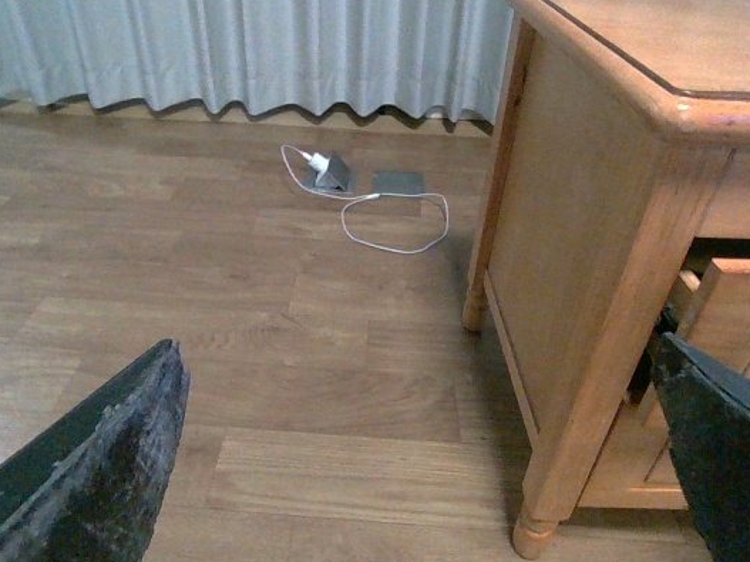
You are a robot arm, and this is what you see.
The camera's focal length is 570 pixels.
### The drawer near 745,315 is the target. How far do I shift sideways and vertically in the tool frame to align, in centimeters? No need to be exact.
26cm right; 17cm down.

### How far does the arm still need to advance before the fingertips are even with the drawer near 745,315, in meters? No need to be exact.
0.24m.

